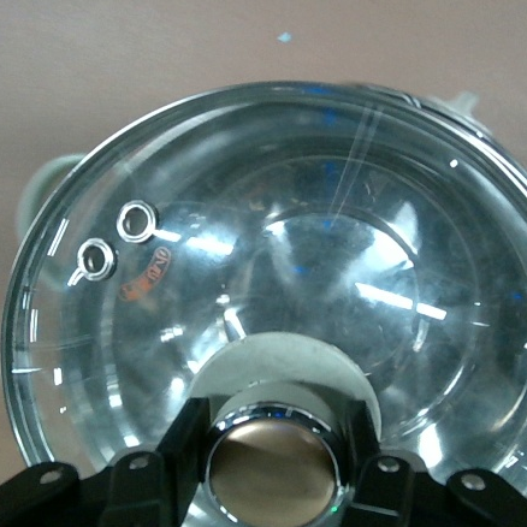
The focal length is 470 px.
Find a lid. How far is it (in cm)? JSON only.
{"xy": [303, 271], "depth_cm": 20.5}
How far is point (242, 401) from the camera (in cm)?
14.0
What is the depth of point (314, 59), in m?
0.304
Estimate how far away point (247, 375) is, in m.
0.154
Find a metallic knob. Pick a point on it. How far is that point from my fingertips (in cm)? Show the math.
Where the fingertips would meet: pixel (276, 441), depth ≈ 16.4 cm
Metallic knob: pixel (274, 477), depth ≈ 13.4 cm
Ahead = object depth - fingertip depth = 13.4 - 16.4 = -3.0 cm
Right of the fingertips ≈ 0.1 cm
Down from the fingertips ≈ -0.1 cm
Total distance = √(ahead² + right² + down²) = √((-3.0)² + 0.1² + (-0.1)²) = 3.0 cm
